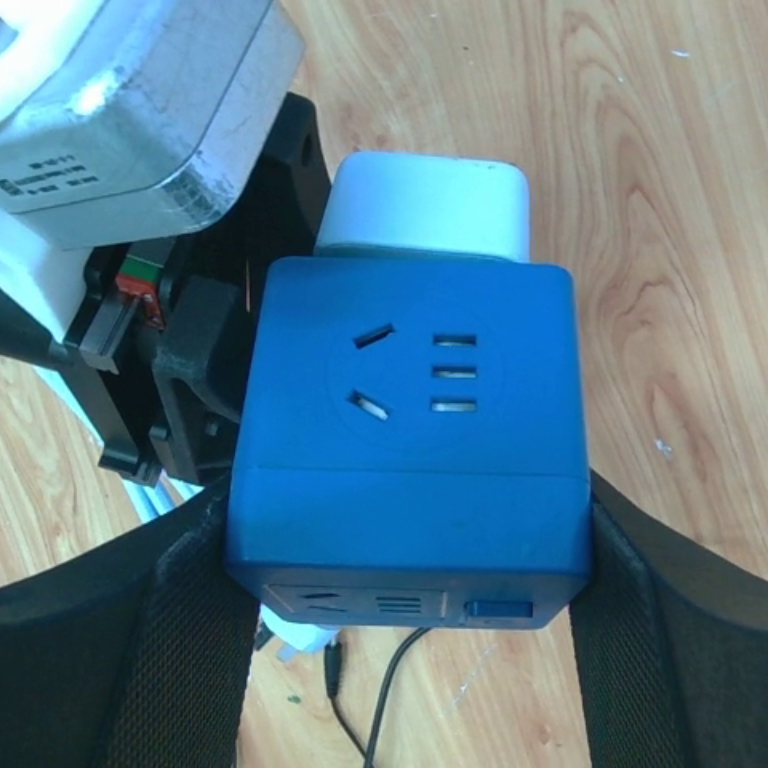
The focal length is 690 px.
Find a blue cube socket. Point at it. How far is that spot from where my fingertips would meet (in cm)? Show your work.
Where the fingertips would meet: pixel (419, 470), depth: about 14.9 cm
Blue cube socket: pixel (408, 520), depth: about 10.8 cm
Forward = object depth - fingertip depth = 10.8 - 14.9 = -4.1 cm
Right of the fingertips: about 0.0 cm
Down from the fingertips: about 0.3 cm
Distance = sqrt(forward^2 + right^2 + down^2) = sqrt((-4.1)^2 + 0.0^2 + 0.3^2) = 4.1 cm
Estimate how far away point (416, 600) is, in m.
0.122
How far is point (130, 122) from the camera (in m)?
0.083
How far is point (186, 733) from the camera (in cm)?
9.5
